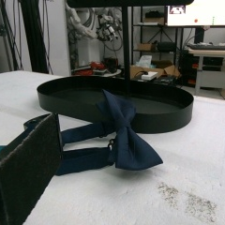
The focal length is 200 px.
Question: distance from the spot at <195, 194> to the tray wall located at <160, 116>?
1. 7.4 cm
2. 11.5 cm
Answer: 2. 11.5 cm

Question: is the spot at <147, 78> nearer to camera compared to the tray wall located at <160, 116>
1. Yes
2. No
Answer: 2. No

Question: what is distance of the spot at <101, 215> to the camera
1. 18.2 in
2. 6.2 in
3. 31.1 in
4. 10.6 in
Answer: 2. 6.2 in

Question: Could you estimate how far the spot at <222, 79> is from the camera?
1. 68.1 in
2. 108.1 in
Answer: 1. 68.1 in

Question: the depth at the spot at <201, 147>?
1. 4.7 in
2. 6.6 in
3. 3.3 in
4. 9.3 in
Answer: 4. 9.3 in

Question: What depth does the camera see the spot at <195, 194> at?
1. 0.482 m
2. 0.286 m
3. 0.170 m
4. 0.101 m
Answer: 3. 0.170 m

